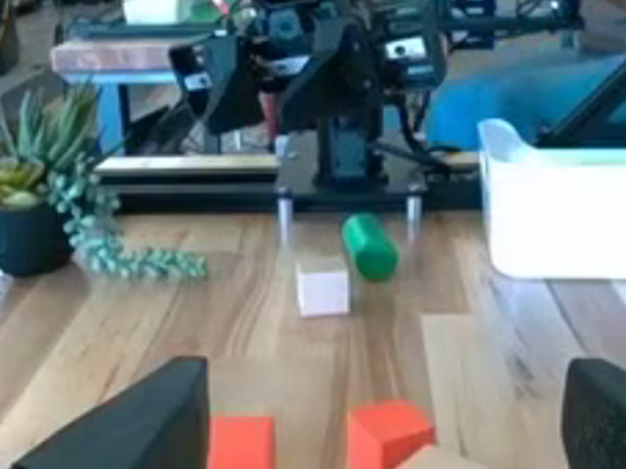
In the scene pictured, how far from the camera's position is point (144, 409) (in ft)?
0.287

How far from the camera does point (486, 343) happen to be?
532 millimetres

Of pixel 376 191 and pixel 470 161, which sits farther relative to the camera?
pixel 470 161

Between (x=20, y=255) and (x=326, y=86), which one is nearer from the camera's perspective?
(x=326, y=86)

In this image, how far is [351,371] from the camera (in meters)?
0.505

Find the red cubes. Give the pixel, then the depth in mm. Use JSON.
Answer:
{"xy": [392, 440], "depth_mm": 386}

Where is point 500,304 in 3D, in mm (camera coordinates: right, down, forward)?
(122, 46, 582)

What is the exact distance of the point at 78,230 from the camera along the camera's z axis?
2.116ft

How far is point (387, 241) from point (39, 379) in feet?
0.849

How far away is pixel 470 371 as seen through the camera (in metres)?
0.500

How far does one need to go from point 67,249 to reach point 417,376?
0.296 meters

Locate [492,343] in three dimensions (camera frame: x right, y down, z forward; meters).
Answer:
(0.107, 0.065, 0.532)

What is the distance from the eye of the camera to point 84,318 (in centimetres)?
58.4

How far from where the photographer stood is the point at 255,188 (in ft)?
2.597

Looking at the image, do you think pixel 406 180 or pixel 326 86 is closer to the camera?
pixel 326 86

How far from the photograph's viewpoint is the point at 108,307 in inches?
23.51

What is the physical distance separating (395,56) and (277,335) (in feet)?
0.612

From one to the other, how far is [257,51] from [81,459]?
20.30 inches
